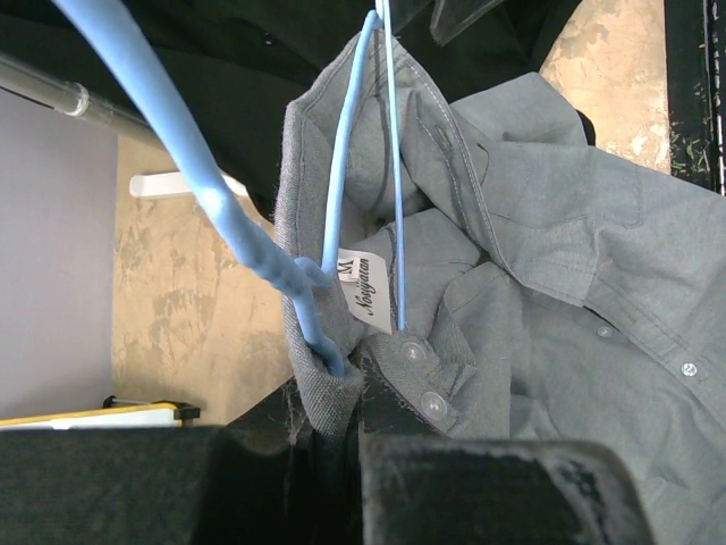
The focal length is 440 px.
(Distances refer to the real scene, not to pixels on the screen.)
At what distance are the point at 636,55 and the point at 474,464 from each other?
0.54 meters

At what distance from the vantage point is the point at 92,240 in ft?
1.99

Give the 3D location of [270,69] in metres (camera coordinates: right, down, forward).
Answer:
(-0.100, -0.209, 0.445)

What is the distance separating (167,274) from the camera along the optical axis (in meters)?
0.60

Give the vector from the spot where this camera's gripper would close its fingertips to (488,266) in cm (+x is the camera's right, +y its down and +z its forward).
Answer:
(8.4, -3.1, 13.2)

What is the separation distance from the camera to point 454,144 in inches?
11.13

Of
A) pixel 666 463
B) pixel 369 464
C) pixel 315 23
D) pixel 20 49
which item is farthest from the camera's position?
pixel 315 23

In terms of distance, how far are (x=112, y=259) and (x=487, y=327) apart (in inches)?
23.32

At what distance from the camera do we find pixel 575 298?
0.953 feet

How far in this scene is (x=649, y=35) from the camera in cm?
44.1

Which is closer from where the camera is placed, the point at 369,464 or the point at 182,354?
the point at 369,464

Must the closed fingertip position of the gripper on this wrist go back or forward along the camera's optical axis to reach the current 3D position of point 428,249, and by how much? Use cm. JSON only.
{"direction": "forward", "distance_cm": 11.9}

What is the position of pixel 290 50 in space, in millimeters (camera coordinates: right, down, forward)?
(-78, -225, 437)

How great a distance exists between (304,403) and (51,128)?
647mm

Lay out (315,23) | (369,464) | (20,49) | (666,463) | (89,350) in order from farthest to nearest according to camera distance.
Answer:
(89,350) > (315,23) > (666,463) > (20,49) > (369,464)

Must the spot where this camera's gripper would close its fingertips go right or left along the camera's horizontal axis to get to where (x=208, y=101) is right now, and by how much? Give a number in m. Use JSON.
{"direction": "left", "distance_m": 0.147}

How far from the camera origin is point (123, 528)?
29 millimetres

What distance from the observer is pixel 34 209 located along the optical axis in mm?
537

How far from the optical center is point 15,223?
517mm

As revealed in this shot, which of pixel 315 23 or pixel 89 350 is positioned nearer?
pixel 315 23

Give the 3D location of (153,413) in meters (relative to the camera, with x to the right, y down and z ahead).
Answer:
(-0.264, 0.169, 0.537)

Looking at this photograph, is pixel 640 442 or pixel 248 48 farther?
pixel 248 48

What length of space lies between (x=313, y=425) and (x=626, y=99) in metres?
0.50

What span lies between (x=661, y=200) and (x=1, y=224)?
0.68 metres

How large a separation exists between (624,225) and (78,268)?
638 mm

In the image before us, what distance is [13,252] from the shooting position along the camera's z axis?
0.51 metres

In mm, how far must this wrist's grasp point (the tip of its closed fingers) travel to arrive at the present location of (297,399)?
57
